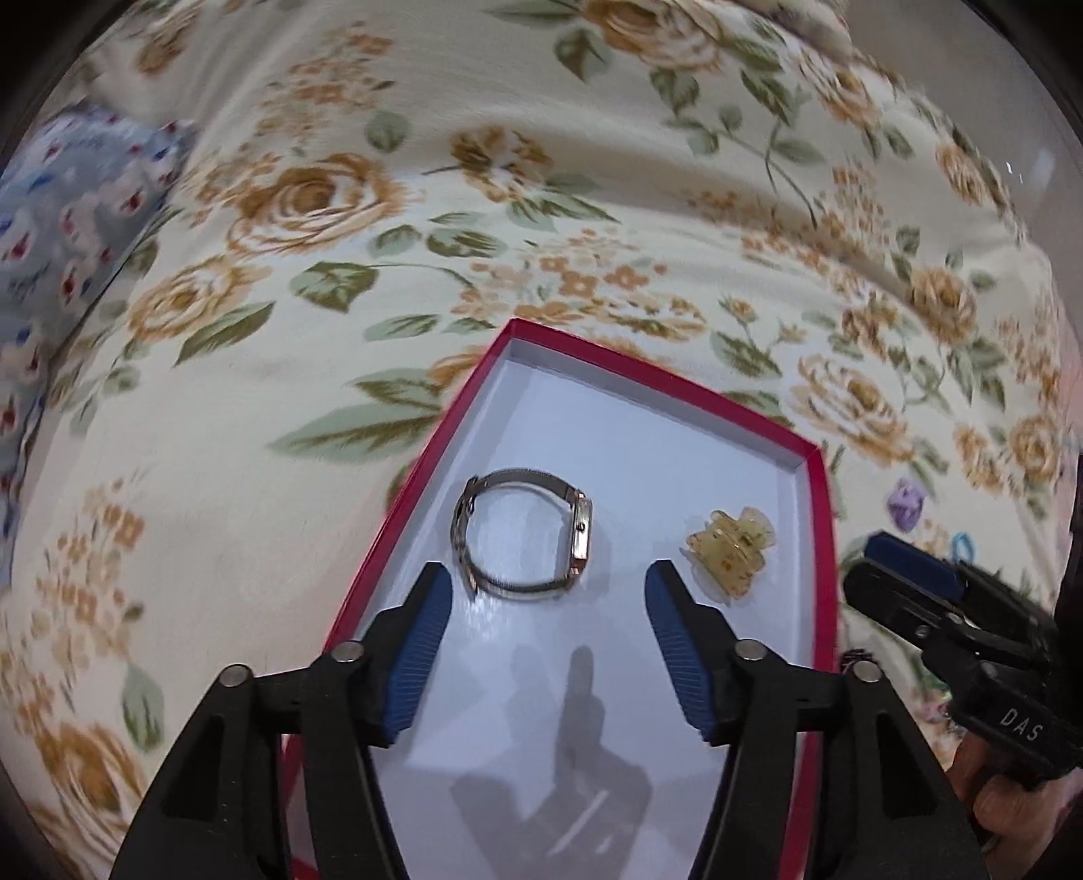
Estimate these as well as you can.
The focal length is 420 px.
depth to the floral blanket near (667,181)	35.5 cm
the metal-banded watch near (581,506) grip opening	5.8 cm
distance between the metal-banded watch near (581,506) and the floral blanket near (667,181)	38.0 cm
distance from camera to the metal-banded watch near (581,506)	17.4 cm
